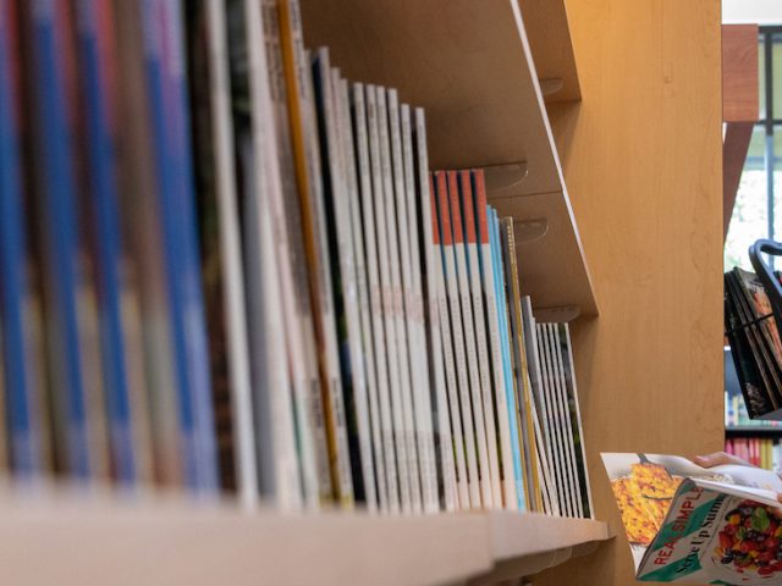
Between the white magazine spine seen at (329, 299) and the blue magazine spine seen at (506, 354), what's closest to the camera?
The white magazine spine is closest.
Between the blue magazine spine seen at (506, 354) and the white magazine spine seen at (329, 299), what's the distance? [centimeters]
I get 49.6 cm.
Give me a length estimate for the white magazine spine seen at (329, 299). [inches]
Somewhere around 10.3 in.
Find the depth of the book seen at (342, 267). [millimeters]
Roughly 1053 mm from the viewpoint.
